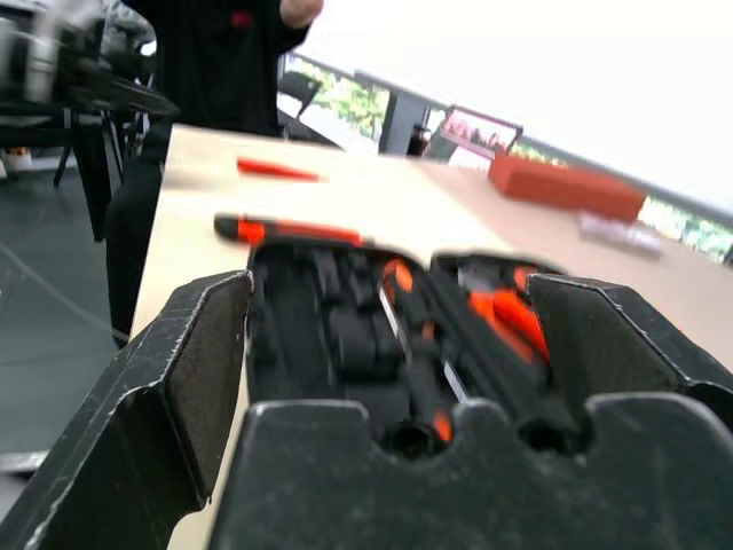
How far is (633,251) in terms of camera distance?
0.63 m

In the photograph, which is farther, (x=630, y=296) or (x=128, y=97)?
(x=128, y=97)

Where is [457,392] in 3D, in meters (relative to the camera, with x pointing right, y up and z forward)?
(0.054, -0.067, 0.252)

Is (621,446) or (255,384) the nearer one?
(621,446)

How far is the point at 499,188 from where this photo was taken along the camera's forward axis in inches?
28.12

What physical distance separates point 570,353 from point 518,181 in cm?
65.1

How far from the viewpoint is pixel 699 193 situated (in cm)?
76.0

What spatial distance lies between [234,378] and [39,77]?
1.328 feet

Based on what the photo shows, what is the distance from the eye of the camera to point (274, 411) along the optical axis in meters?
0.05

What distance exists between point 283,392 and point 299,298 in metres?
0.10

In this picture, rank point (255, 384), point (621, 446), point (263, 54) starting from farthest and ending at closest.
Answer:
point (263, 54) → point (255, 384) → point (621, 446)

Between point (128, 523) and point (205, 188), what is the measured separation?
18.91 inches

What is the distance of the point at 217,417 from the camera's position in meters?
0.07

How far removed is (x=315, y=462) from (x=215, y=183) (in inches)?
20.39

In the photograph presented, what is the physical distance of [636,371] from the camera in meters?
0.07

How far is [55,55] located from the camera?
366 mm

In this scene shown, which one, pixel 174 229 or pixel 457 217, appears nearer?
pixel 174 229

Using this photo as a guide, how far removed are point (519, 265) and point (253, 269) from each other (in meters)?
0.24

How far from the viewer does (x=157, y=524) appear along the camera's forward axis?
0.199 feet

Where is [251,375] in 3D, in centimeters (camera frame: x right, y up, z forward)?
(-5.7, -5.4, 23.7)

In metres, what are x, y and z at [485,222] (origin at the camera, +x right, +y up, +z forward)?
(0.168, 0.066, 0.606)

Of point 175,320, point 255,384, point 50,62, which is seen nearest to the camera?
point 175,320

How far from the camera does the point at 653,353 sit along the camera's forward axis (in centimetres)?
6.3
